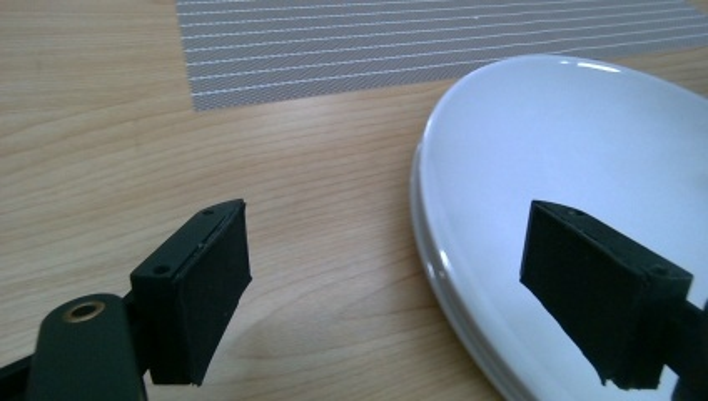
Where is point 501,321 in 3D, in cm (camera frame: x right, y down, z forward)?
(4.8, 3.9, 11.6)

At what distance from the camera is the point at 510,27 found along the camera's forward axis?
27.4cm

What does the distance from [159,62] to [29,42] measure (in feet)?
0.221

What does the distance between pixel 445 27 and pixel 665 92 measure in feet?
0.457

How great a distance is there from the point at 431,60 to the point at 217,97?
135 mm

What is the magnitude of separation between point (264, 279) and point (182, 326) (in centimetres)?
7.4

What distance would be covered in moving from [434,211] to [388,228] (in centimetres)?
2.7

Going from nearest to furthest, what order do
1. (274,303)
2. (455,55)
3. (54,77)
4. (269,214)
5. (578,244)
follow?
1. (578,244)
2. (274,303)
3. (269,214)
4. (54,77)
5. (455,55)

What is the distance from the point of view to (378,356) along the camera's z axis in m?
0.127

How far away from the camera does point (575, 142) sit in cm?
19.1

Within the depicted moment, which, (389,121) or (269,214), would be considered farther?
(389,121)

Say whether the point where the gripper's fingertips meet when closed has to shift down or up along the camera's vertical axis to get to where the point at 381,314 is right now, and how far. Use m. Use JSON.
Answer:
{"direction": "down", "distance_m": 0.037}

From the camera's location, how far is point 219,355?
0.120m

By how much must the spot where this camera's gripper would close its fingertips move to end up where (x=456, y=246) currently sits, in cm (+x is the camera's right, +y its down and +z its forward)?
(2.8, 1.0, 2.0)

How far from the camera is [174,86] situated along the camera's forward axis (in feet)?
0.621

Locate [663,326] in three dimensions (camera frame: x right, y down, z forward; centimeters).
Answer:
(5.5, 2.2, 6.3)

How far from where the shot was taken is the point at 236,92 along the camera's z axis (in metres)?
0.193

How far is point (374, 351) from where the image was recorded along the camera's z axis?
128 millimetres

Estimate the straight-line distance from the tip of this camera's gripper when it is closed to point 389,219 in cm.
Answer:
4.8

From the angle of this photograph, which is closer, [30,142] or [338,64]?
[30,142]

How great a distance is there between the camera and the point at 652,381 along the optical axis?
0.217ft

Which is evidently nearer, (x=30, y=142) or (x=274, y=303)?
(x=274, y=303)

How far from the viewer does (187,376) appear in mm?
66

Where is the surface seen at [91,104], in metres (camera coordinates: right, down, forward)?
(-0.127, -0.046, 0.175)

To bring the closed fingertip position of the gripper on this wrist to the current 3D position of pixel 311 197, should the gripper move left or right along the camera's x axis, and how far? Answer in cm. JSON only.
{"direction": "left", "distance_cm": 2.9}

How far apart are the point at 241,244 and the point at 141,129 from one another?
0.118 metres

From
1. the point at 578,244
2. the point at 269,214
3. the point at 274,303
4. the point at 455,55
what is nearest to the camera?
the point at 578,244
